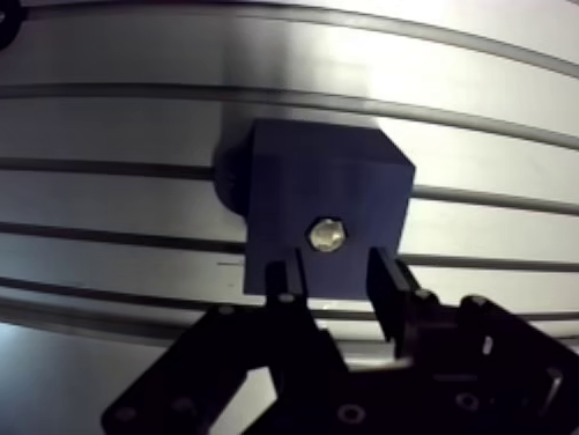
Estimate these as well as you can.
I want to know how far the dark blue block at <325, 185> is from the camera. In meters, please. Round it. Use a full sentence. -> The z-distance from the camera to the dark blue block at <325, 185> is 0.20 m.
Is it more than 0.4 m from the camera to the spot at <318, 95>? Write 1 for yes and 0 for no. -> 0
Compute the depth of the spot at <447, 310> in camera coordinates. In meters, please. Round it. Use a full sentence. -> In this image, the depth of the spot at <447, 310> is roughly 0.13 m.
